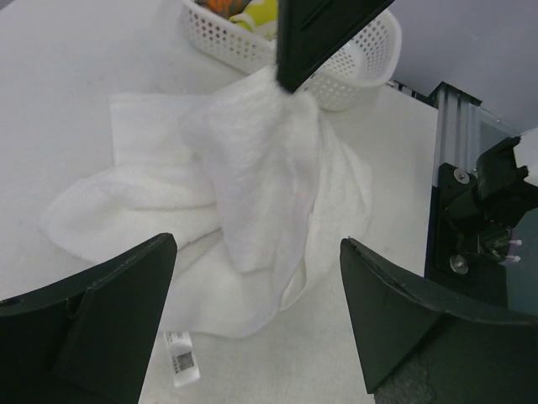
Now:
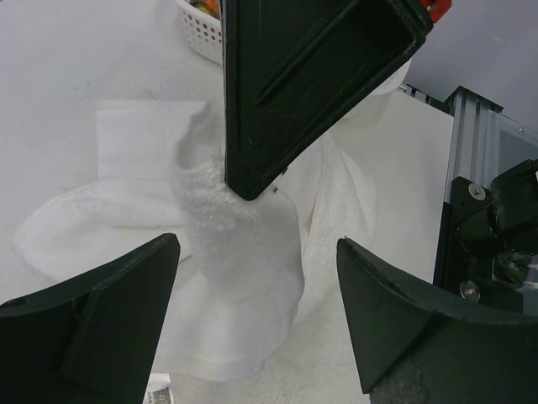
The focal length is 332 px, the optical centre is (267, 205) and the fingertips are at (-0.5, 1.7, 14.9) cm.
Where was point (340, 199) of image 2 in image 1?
[340, 181]
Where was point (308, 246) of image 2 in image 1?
[312, 223]
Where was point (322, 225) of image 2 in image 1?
[324, 204]
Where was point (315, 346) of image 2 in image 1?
[322, 314]
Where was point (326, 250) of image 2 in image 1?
[329, 226]
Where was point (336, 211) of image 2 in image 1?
[337, 191]
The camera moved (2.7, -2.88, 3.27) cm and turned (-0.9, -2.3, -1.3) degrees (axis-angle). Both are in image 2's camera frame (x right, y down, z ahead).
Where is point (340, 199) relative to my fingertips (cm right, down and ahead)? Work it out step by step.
In image 1: (340, 181)
Lens distortion: small
Corrected for the turn = (340, 181) rotated by (0.9, 2.3, 1.3) degrees = (355, 177)
Disparity in y = 177 - 199 = -22 px
Pixels from centre = 177 - 205 = -28 px
Depth = (focal length * move down - pixels from centre * move ahead) / disparity = (332 * (-2.88) - (-28) * 3.27) / (-22) = (-956.16 - (-91.56)) / (-22) = -864.6 / (-22) = 39.3 cm
Right of the camera = (x - centre x) * depth / focal length = (340 - 267) * 39.3 / 332 = 8.6 cm
Down from the camera = (y - centre y) * depth / focal length = (199 - 205) * 39.3 / 332 = -0.7 cm
Offset = (right, down, depth) - fingertips = (8.6, -0.7, 39.3) - (-0.5, 1.7, 14.9) = (9.1, -2.4, 24.4) cm
Would the fingertips close on that exact spot? no
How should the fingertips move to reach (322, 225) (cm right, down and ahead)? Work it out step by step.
In image 1: (324, 204)
Lens distortion: small
Corrected for the turn = (324, 204) rotated by (0.9, 2.3, 1.3) degrees = (338, 200)
Disparity in y = 200 - 225 = -25 px
Pixels from centre = 200 - 205 = -5 px
Depth = (focal length * move down - pixels from centre * move ahead) / disparity = (332 * (-2.88) - (-5) * 3.27) / (-25) = (-956.16 - (-16.35)) / (-25) = -939.81 / (-25) = 37.6 cm
Right of the camera = (x - centre x) * depth / focal length = (322 - 267) * 37.6 / 332 = 6.2 cm
Down from the camera = (y - centre y) * depth / focal length = (225 - 205) * 37.6 / 332 = 2.3 cm
Offset = (right, down, depth) - fingertips = (6.2, 2.3, 37.6) - (-0.5, 1.7, 14.9) = (6.7, 0.6, 22.7) cm
Would the fingertips close on that exact spot? no
